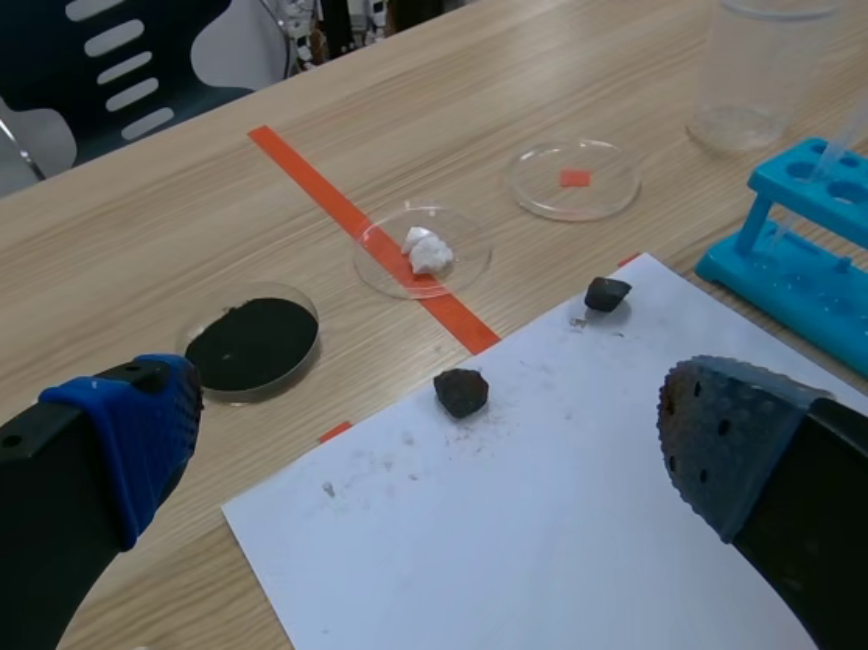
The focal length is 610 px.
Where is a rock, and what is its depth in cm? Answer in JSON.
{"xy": [461, 389], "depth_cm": 32.2}
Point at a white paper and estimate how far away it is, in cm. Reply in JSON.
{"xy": [500, 579], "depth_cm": 27.2}
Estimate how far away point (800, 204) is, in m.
0.299
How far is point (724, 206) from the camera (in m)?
0.406
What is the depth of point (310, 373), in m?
0.359
